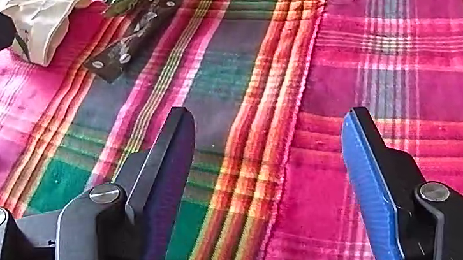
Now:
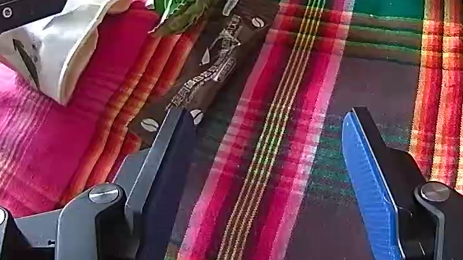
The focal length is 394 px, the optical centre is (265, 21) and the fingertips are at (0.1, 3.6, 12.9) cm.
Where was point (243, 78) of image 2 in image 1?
[158, 36]
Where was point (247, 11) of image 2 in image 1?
out of view
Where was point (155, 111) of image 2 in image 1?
[102, 57]
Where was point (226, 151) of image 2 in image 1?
[142, 77]
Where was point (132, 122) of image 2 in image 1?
[87, 64]
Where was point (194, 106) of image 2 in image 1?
[125, 52]
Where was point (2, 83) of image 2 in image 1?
[2, 61]
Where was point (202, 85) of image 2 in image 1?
[130, 40]
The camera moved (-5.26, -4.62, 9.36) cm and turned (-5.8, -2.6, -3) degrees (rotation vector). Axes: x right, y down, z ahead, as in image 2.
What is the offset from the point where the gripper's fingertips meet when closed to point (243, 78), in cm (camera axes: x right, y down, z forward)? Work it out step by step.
Match in image 1: (158, 36)
Lens distortion: small
Without the rotation = (158, 36) rotated by (5.8, 2.6, 3) degrees = (177, -9)
Parallax in y = -9 - 78 = -87 px
Pixels from centre = -9 - 21 = -30 px
Depth = (focal length × move down - pixels from centre × move ahead) / parallax = (394 × (-4.62) - (-30) × 9.36) / (-87) = (-1820.28 - (-280.8)) / (-87) = -1539.48 / (-87) = 17.7 cm
Right of the camera = (x - centre x) × depth / focal length = (243 - 265) × 17.7 / 394 = -1.0 cm
Down from the camera = (y - centre y) × depth / focal length = (78 - 21) × 17.7 / 394 = 2.6 cm
From the fingertips = (right, down, depth) - fingertips = (-1.0, 2.6, 17.7) - (0.1, 3.6, 12.9) = (-1.1, -1.0, 4.8) cm
If I closed now, would that point be between the fingertips? no
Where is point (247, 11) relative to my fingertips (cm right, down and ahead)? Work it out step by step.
Match in image 1: out of view, so can't triangulate
Estimated depth ≈ 19.8 cm
Right of the camera = (x - centre x) × depth / focal length = (247 - 265) × 19.8 / 394 = -0.9 cm
Down from the camera = (y - centre y) × depth / focal length = (11 - 21) × 19.8 / 394 = -0.5 cm
From the fingertips = (right, down, depth) - fingertips = (-0.9, -0.5, 19.8) - (0.1, 3.6, 12.9) = (-1.0, -4.1, 6.9) cm
If I closed now, would that point be between the fingertips? no
